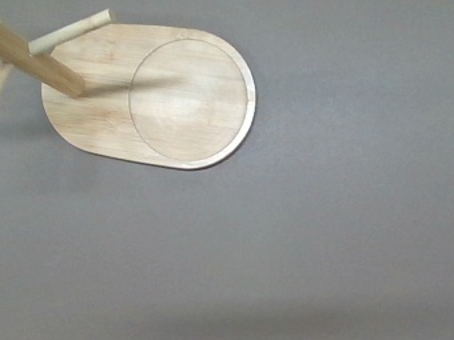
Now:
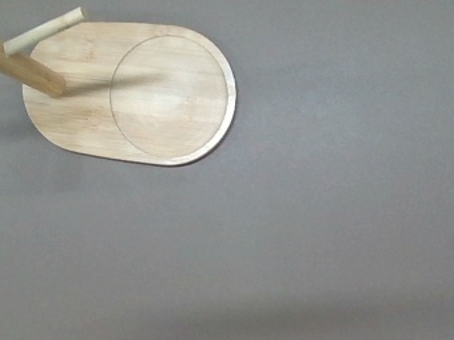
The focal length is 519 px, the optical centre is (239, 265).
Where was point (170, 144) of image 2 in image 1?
[187, 148]
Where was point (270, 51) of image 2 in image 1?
[290, 57]
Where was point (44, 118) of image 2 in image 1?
[62, 118]
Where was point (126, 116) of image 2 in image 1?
[144, 118]
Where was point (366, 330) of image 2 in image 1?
[379, 338]
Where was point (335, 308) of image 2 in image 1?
[348, 316]
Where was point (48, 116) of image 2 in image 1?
[66, 116]
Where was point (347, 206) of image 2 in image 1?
[364, 214]
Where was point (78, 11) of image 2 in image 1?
[105, 13]
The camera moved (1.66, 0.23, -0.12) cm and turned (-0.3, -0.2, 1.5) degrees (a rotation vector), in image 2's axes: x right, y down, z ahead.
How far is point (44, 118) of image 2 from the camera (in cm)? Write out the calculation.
In image 1: (62, 118)
Lens distortion: small
Corrected for the turn = (62, 118) rotated by (0.3, 0.2, -1.5) degrees = (60, 120)
Shift in x = 60 - 44 = 16 px
Pixels from centre = 60 - 239 = -179 px
Depth = (focal length × move right - pixels from centre × move ahead) / shift = (519 × 1.66 - (-179) × (-0.12)) / 16 = (861.54 - 21.48) / 16 = 840.06 / 16 = 52.5 cm
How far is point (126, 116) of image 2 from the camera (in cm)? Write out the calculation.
In image 1: (144, 118)
Lens distortion: small
Corrected for the turn = (144, 118) rotated by (0.3, 0.2, -1.5) degrees = (142, 118)
Shift in x = 142 - 126 = 16 px
Pixels from centre = 142 - 239 = -97 px
Depth = (focal length × move right - pixels from centre × move ahead) / shift = (519 × 1.66 - (-97) × (-0.12)) / 16 = (861.54 - 11.64) / 16 = 849.9 / 16 = 53.1 cm
